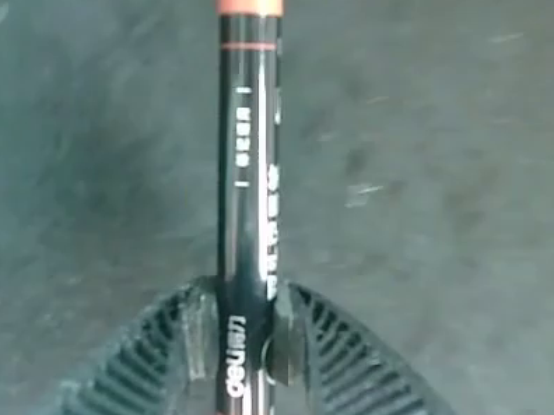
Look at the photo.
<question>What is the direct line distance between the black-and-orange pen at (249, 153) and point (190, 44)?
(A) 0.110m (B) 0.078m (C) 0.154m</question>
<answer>B</answer>
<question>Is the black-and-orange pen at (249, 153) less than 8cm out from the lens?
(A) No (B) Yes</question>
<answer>A</answer>
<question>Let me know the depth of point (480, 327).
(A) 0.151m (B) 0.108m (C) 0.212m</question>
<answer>C</answer>
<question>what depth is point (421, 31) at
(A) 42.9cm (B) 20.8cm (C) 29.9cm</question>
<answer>B</answer>
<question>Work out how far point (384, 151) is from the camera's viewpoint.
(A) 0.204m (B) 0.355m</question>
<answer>A</answer>
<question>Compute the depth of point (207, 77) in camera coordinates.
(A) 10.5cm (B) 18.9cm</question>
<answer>B</answer>
